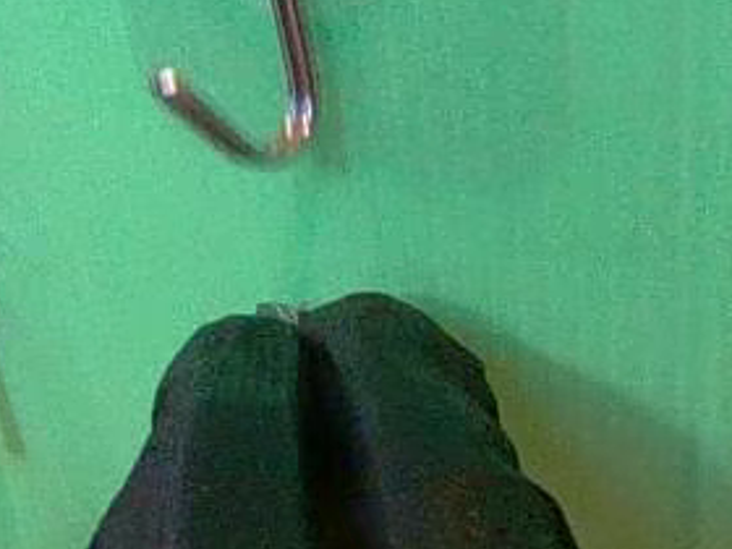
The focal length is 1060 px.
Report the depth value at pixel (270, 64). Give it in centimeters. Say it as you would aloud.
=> ten centimetres
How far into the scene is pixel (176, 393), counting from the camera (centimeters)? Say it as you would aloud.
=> nine centimetres
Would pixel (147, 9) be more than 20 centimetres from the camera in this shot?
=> nope
